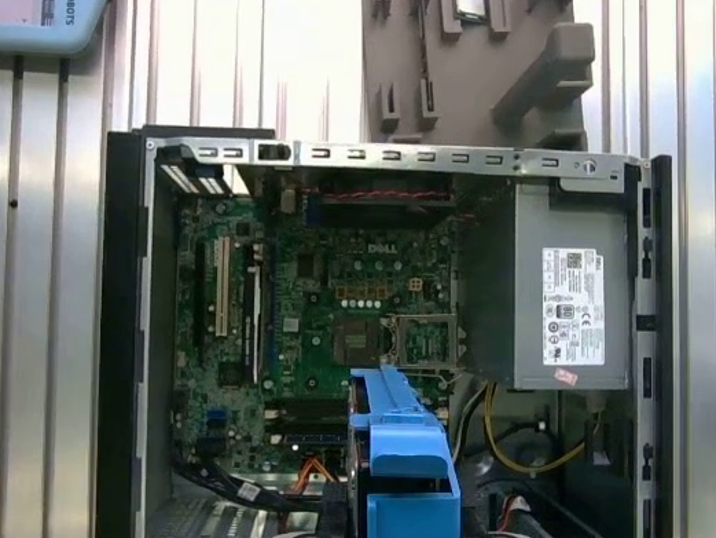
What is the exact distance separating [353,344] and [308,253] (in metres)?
0.091

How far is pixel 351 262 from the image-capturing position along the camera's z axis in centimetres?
49.4

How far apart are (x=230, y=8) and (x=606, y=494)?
531 millimetres

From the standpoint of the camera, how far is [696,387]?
526 mm

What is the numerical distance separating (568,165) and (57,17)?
440 millimetres

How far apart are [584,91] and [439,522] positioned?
19.18 inches

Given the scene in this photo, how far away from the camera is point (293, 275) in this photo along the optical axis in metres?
0.489

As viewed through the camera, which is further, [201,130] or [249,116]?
[249,116]

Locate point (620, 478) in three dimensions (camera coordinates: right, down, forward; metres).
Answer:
(0.183, 0.145, 0.367)

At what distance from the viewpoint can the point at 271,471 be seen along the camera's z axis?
471 millimetres

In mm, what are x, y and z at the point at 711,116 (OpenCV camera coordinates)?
(358, -154, 553)

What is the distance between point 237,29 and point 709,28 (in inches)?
18.73

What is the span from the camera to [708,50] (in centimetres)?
56.0

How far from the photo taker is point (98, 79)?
512 millimetres

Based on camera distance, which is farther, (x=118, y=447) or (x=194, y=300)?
(x=194, y=300)

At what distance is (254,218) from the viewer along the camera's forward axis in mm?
491

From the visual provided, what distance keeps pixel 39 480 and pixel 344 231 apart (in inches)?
13.82

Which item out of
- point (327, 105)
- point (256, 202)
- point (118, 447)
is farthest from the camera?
point (327, 105)

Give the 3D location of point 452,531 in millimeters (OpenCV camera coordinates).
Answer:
(21, 59, 119)

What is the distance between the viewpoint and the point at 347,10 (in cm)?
53.6

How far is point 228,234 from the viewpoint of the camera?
0.487 m

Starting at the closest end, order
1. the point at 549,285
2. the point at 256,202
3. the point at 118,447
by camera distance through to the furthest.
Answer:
the point at 118,447, the point at 549,285, the point at 256,202

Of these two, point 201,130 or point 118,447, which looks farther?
point 201,130
